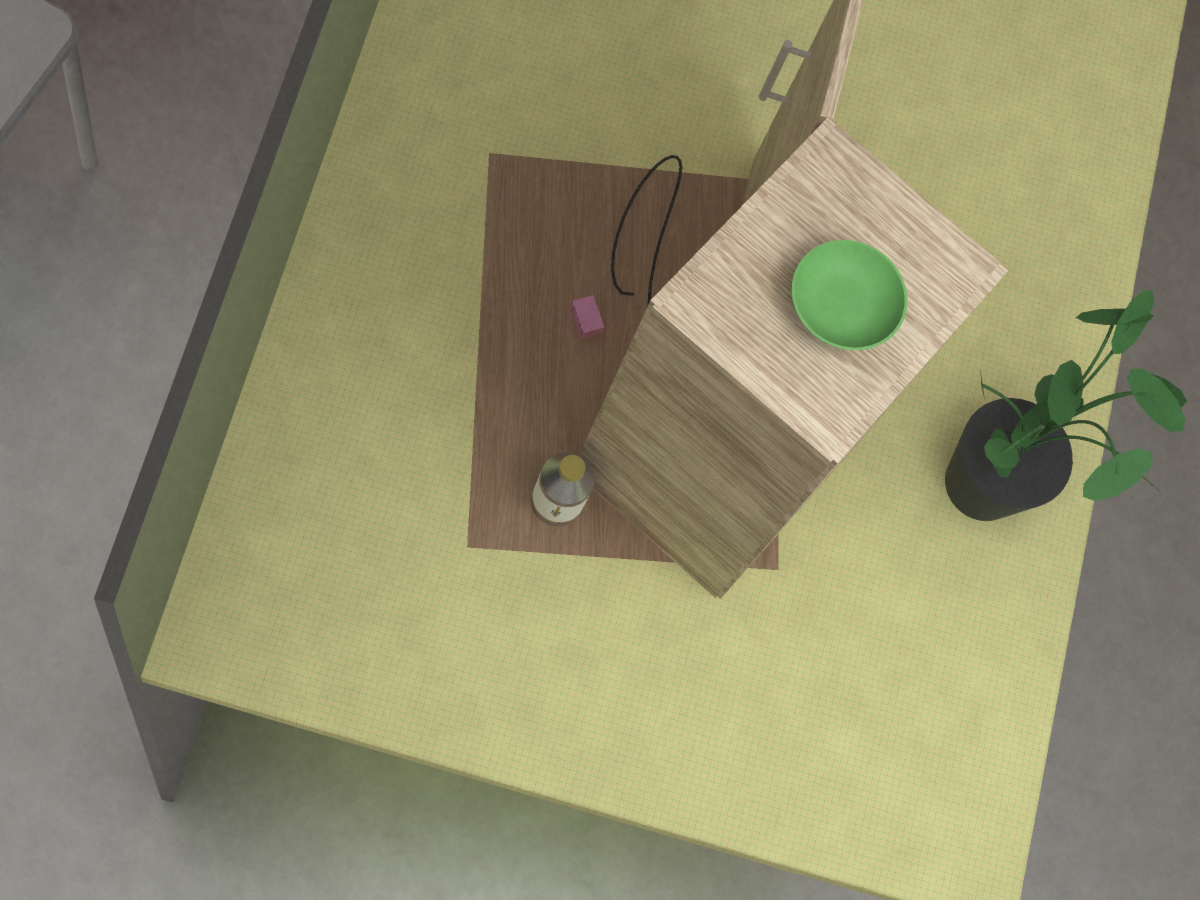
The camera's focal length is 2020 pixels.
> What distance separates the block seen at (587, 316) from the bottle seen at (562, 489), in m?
0.28 m.
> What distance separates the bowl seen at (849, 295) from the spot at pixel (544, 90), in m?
0.79 m.
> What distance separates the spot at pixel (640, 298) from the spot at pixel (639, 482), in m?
0.32 m.
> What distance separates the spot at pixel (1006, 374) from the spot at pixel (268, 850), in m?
1.41 m.
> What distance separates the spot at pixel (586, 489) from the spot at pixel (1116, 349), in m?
0.63 m.
